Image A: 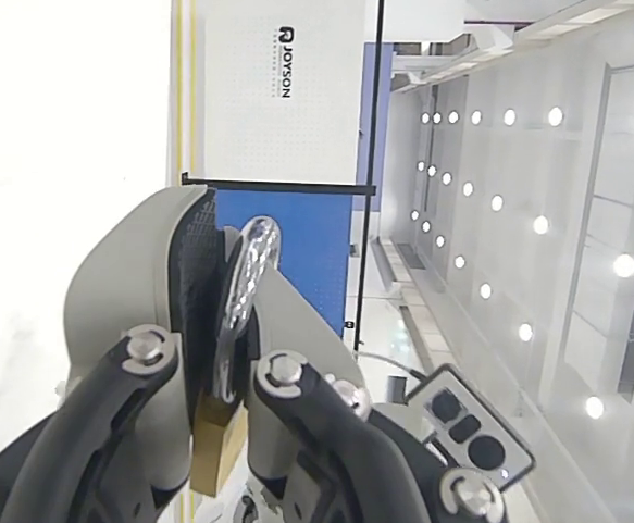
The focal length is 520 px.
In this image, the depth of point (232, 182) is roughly 3.06 m.
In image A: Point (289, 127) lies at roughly 2.94 m from the camera.
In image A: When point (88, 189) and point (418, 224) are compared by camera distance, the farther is point (418, 224).
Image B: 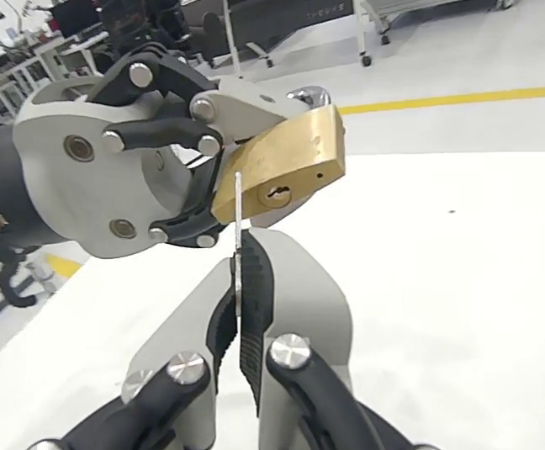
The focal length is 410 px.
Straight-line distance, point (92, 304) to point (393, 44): 2.94 m.
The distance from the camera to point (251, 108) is 0.16 m.
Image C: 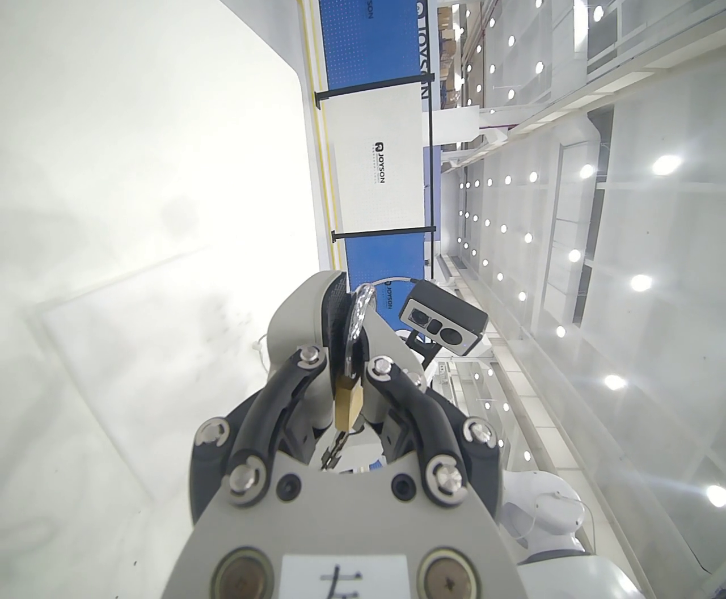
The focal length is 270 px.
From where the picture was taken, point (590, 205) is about 6.48 m away.
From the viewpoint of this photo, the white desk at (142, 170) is 0.22 m away.
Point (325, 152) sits 2.77 m from the camera.
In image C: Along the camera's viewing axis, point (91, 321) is 0.18 m out.
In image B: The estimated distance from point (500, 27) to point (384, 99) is 0.89 m.
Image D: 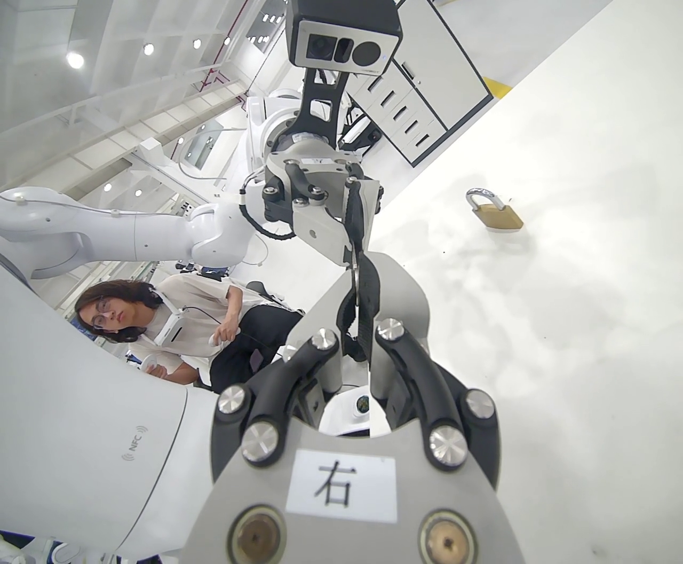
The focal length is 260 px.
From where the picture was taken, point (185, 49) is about 4.20 m away.
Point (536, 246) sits 0.24 m from the camera.
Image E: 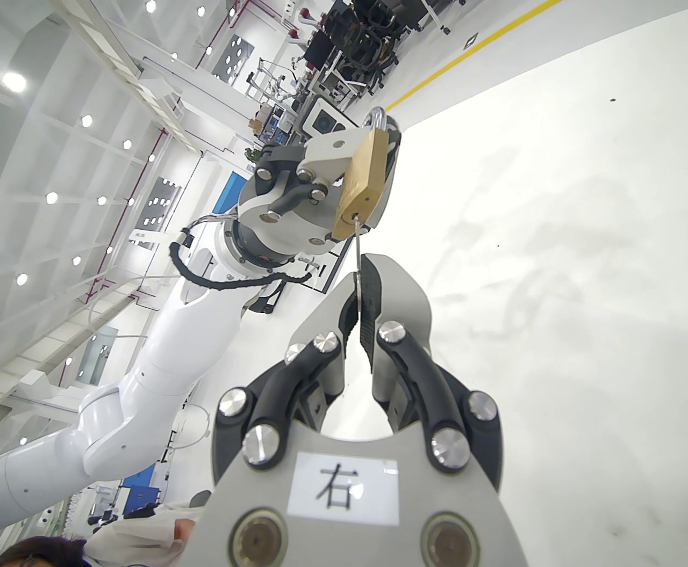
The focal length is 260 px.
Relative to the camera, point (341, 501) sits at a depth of 0.05 m.
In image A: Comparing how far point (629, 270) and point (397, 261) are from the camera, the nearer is point (629, 270).
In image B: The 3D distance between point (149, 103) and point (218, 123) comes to 0.03 m.
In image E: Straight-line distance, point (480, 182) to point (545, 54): 1.62 m.
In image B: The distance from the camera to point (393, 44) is 2.86 m.
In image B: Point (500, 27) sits 2.50 m from the camera.
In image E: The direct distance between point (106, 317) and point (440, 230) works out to 6.34 m.
